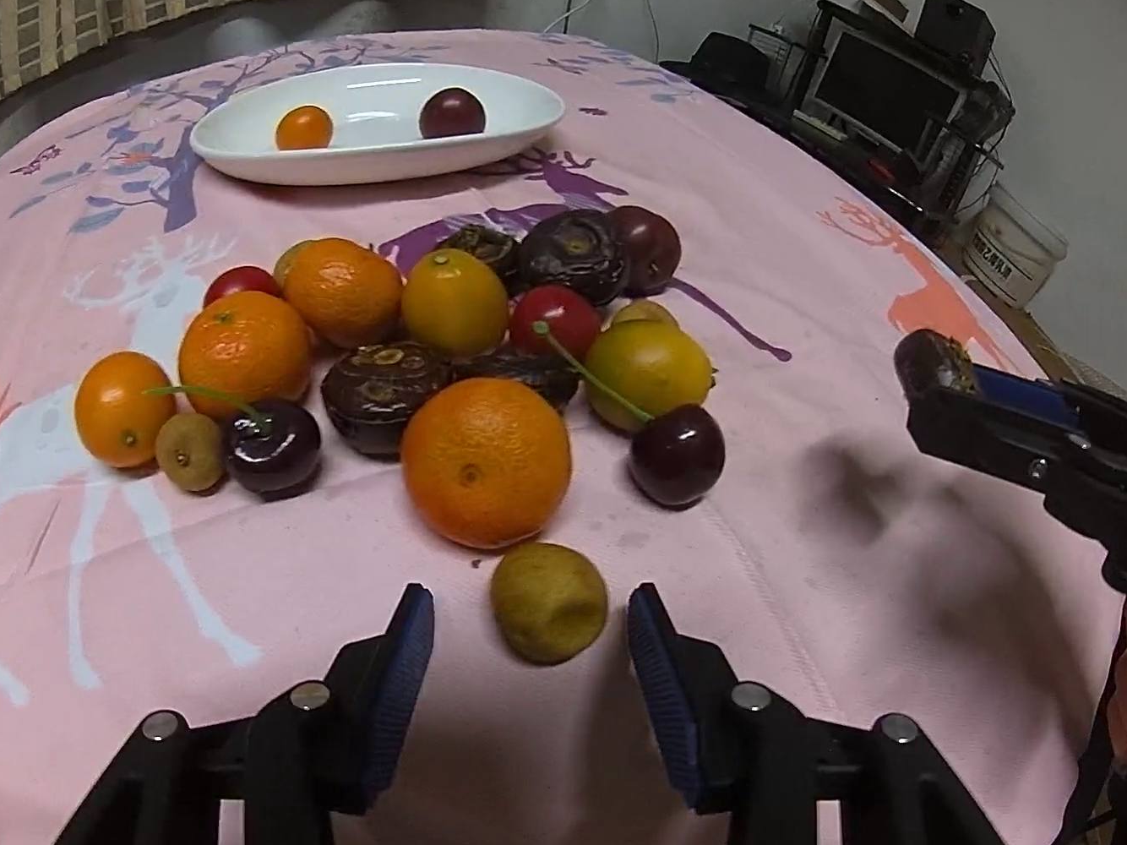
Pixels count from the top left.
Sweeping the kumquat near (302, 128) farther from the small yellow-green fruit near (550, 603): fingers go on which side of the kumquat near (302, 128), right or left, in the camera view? right
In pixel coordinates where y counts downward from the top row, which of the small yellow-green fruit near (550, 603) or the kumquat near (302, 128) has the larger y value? the small yellow-green fruit
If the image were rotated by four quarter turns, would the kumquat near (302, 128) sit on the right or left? left
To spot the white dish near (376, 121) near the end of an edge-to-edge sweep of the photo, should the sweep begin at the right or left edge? right
